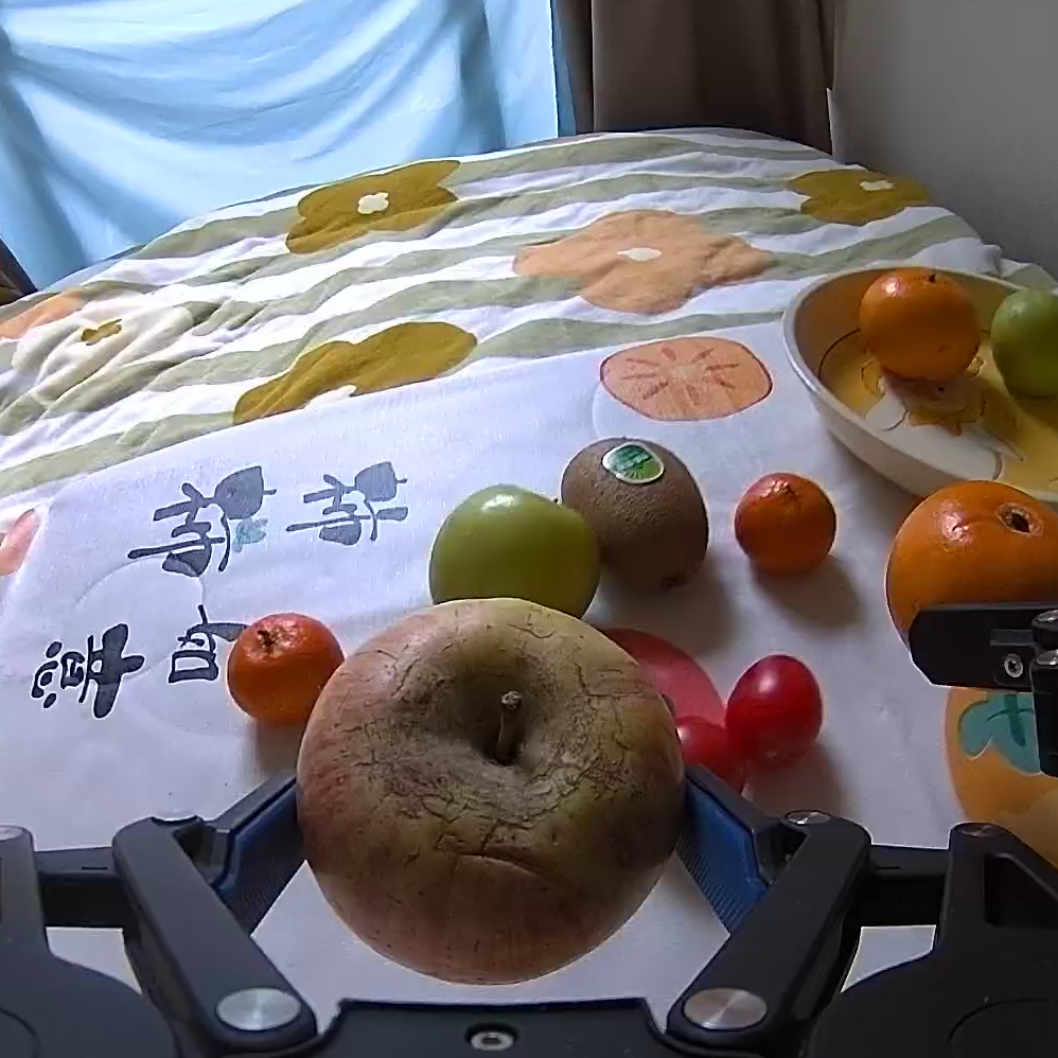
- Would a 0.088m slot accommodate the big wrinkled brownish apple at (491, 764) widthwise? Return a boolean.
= true
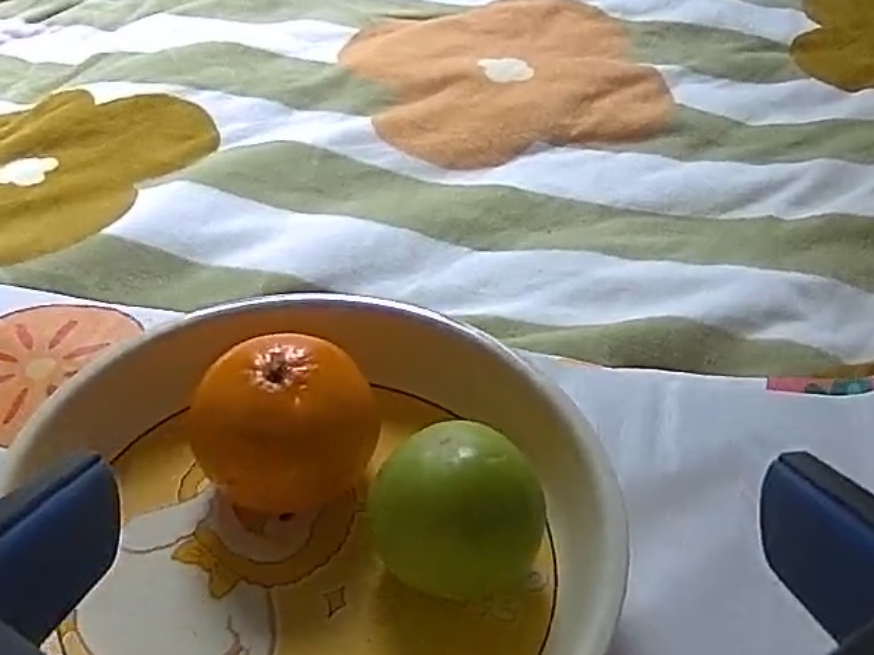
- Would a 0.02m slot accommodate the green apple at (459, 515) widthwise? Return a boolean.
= false
